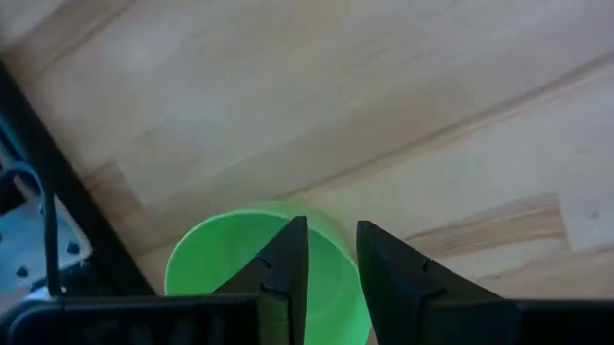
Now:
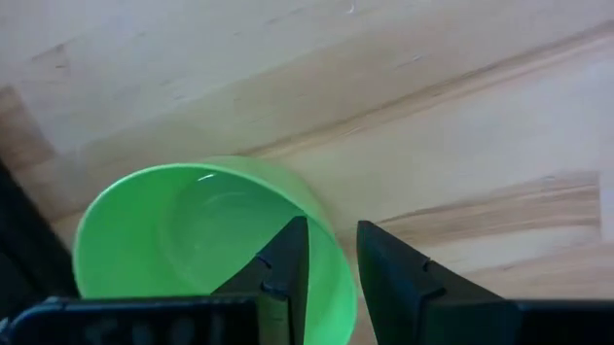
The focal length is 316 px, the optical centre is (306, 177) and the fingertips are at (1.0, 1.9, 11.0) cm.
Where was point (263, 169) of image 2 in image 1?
[295, 209]
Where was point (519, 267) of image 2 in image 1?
[506, 276]
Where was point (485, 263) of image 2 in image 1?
[478, 274]
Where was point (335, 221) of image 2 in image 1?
[353, 245]
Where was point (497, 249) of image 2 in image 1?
[486, 261]
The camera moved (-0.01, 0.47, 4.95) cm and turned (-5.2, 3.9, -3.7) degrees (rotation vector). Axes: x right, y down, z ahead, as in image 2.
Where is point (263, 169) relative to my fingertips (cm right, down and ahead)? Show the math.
Match in image 1: (295, 209)
Lens distortion: small, but there's too little parallax to triangulate reliably
Estimated depth ~ 14.3 cm
Right of the camera = (x - centre x) * depth / focal length = (263 - 306) * 14.3 / 316 = -1.9 cm
Down from the camera = (y - centre y) * depth / focal length = (169 - 177) * 14.3 / 316 = -0.4 cm
From the fingertips = (right, down, depth) - fingertips = (-1.9, -0.4, 14.3) - (1.0, 1.9, 11.0) = (-2.9, -2.3, 3.3) cm
Would closing now pinch that exact spot? no
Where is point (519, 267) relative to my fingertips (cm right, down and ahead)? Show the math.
Match in image 1: (506, 276)
Lens distortion: small
Corrected for the turn = (506, 276) rotated by (5.2, -3.9, 3.7) degrees = (467, 253)
Shift in x = 467 - 519 = -52 px
Pixels from centre = 467 - 306 = 161 px
Depth = (focal length * move right - pixels from centre * move ahead) / shift = (316 * (-0.01) - 161 * 4.95) / (-52) = (-3.16 - 796.95) / (-52) = -800.11 / (-52) = 15.4 cm
Right of the camera = (x - centre x) * depth / focal length = (519 - 306) * 15.4 / 316 = 10.4 cm
Down from the camera = (y - centre y) * depth / focal length = (267 - 177) * 15.4 / 316 = 4.4 cm
From the fingertips = (right, down, depth) - fingertips = (10.4, 4.4, 15.4) - (1.0, 1.9, 11.0) = (9.4, 2.5, 4.4) cm
Would closing now pinch that exact spot? no
